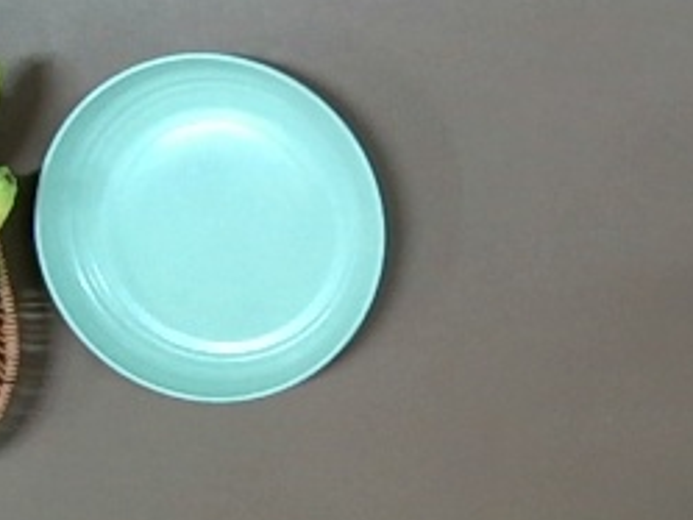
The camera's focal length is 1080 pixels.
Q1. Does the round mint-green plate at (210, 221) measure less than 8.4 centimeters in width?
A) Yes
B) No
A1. B) No

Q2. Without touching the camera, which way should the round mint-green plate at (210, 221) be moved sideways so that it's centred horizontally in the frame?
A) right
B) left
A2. A) right

